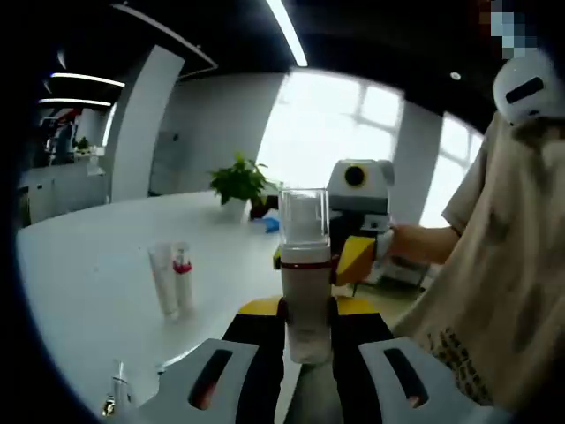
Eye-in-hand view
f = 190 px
[request] Tell me by how much point (185,170) is farther from the camera than point (318,116). Answer in cm.
[reply] 37 cm
[request] Please tell me the depth of point (174,177) as seen from the camera. Answer in cm.
[reply] 261 cm
[request] between point (288,63) and point (387,228) which is further from camera
[reply] Point (288,63)
[request] How far away from the viewer does point (446,184) sit in cm?
[reply] 196 cm
[request] How far is point (258,118) from me, looking through this camera in cm?
[reply] 229 cm
